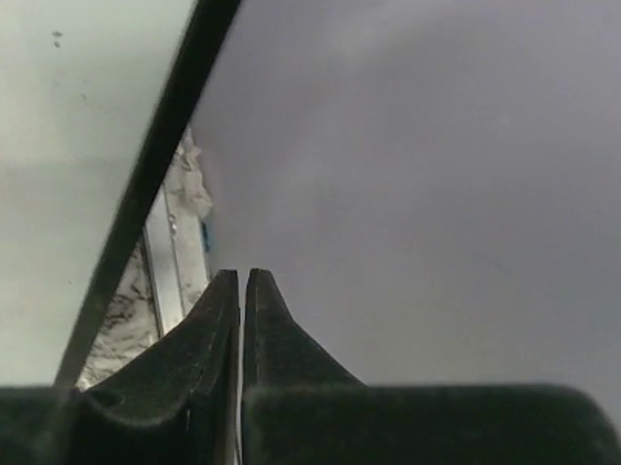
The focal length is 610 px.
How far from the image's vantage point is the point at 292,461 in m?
0.032

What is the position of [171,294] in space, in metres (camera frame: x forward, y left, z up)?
(0.216, 0.050, -0.022)

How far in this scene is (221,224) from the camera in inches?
9.64

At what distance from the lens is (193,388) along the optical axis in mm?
78

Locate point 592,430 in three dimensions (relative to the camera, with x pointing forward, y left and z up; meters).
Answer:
(0.034, -0.015, -0.011)

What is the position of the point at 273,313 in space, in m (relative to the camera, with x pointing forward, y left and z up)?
(0.110, 0.007, -0.015)

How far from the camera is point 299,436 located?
0.033m

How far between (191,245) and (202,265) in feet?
0.034

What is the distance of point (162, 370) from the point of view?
8.5cm

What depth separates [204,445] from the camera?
0.236ft

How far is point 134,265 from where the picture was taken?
0.679ft

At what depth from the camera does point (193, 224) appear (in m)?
0.244

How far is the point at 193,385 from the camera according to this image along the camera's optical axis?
0.080 m

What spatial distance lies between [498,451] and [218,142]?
0.706 feet

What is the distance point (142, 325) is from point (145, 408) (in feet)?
0.478
